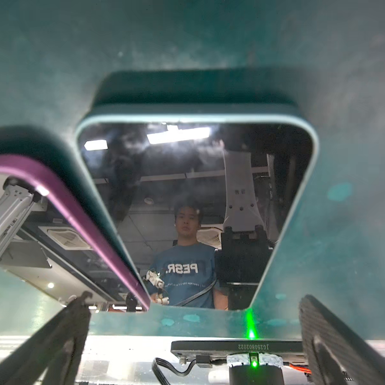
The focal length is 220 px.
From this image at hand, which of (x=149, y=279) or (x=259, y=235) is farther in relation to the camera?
(x=149, y=279)

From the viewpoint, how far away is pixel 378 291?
0.470ft

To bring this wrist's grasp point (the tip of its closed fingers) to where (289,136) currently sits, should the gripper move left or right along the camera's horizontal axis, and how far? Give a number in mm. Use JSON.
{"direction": "right", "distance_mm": 25}

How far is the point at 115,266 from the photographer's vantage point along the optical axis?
11.4 centimetres

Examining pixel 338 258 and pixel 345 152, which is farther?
pixel 338 258

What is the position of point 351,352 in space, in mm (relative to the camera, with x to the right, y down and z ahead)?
(48, 45, 66)

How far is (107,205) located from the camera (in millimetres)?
84

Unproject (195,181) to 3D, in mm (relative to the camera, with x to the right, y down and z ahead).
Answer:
(1, -3, 72)

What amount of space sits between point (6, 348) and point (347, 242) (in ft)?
1.73

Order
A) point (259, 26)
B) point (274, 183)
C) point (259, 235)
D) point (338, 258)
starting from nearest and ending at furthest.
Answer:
1. point (259, 26)
2. point (274, 183)
3. point (259, 235)
4. point (338, 258)

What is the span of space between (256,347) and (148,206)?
256 mm

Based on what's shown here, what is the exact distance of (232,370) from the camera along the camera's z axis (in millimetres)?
249

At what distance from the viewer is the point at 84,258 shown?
11.5cm

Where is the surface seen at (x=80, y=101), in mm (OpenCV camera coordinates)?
(-33, -25, 64)

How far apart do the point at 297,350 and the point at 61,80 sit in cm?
32.4

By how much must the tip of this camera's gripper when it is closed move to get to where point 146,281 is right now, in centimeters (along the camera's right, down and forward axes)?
(-2.9, 0.6, 4.5)

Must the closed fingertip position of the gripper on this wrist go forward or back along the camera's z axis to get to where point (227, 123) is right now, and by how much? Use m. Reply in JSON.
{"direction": "back", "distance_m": 0.041}

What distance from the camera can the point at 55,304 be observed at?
7.76 inches

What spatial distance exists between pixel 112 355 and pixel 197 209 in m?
0.38

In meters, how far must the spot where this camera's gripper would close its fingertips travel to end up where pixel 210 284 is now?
0.04

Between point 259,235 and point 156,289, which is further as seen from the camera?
point 156,289

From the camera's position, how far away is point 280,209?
0.08 m

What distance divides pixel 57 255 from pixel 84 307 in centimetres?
3.5

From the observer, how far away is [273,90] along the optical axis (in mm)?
57

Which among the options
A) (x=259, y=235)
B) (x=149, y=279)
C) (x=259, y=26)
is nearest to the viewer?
(x=259, y=26)

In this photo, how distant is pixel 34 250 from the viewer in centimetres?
11.0

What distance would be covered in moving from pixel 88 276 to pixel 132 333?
0.558 ft
